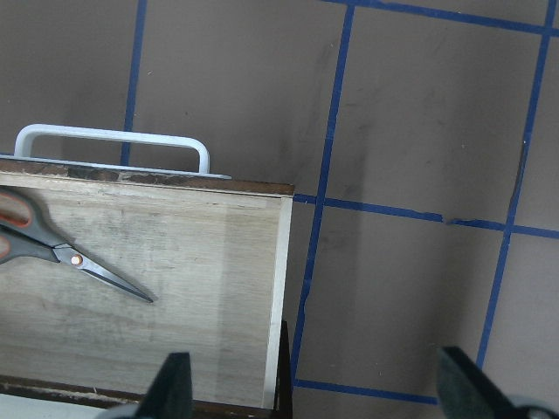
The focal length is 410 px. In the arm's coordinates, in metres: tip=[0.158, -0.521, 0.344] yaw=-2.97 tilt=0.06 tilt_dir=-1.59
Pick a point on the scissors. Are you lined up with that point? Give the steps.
Scissors: at (28, 236)
Spot straight below the gripper: (290, 244)
Gap right in the image ≈ -0.247 m
Gap up in the image ≈ 0.030 m
Image right, in the arm's axes = (cos(yaw), sin(yaw)) = (cos(-2.97), sin(-2.97)) = (-0.985, -0.171)
Image up, in the arm's axes = (-sin(yaw), cos(yaw)) = (0.171, -0.985)
Move = gap right · image right + gap up · image up = -0.247 · (-0.985, -0.171) + 0.030 · (0.171, -0.985) = (0.248, 0.013) m
Target = tip + move = (0.158, -0.521) + (0.248, 0.013) = (0.406, -0.508) m
Length of the move = √(0.248² + 0.013²) = 0.248 m
Lined up (within 0.02 m)? 0.248 ≥ 0.02, so no
